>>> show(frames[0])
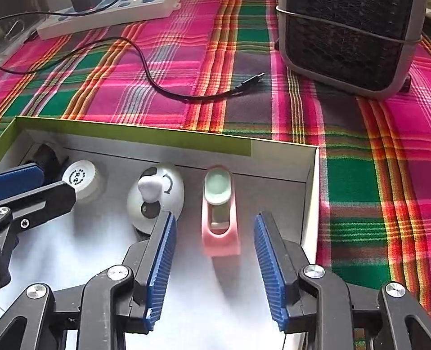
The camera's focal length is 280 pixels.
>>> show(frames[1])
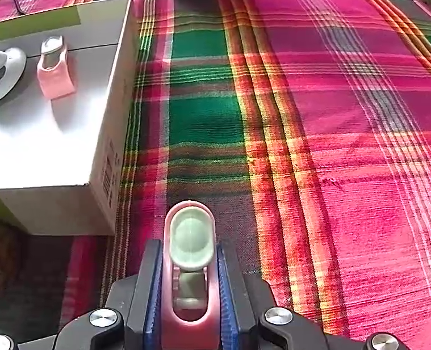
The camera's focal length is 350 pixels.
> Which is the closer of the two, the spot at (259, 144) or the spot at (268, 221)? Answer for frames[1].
the spot at (268, 221)
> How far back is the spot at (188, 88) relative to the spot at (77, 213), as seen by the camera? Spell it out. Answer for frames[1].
seven centimetres
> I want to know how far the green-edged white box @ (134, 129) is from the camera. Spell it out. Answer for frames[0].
sixteen centimetres
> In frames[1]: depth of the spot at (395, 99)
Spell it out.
nineteen centimetres
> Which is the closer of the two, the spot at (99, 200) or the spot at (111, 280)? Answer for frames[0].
the spot at (111, 280)
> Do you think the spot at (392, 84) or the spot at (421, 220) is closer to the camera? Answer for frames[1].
the spot at (421, 220)
